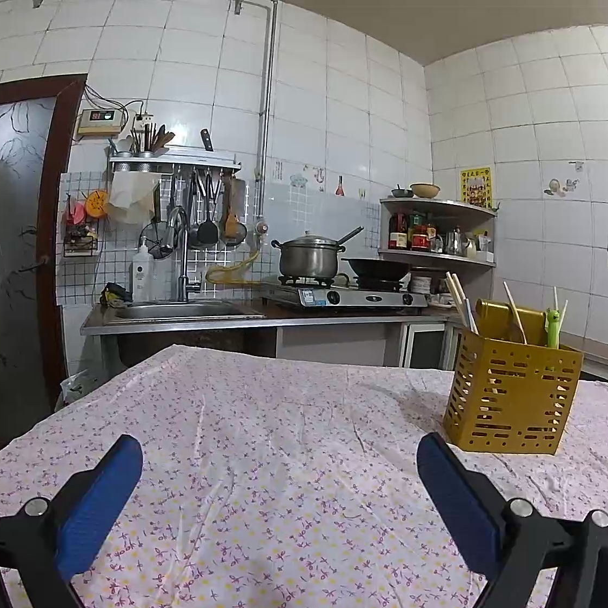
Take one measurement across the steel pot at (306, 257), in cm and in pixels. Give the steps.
Physical size: about 17.4 cm
Edge pixels: (317, 236), (323, 278)
Apparent size = sqrt((323 - 317)^2 + (278 - 236)^2) = 42 px
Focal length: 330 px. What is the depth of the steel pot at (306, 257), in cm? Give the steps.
Depth = focal length * physical size / apparent size = 330 * 17.4 / 42 = 136.7 cm
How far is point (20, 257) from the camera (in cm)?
111.7
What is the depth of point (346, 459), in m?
0.31
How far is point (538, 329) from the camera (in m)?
0.34
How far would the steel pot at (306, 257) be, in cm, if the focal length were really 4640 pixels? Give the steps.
Depth = focal length * physical size / apparent size = 4640 * 17.4 / 42 = 1922.3 cm
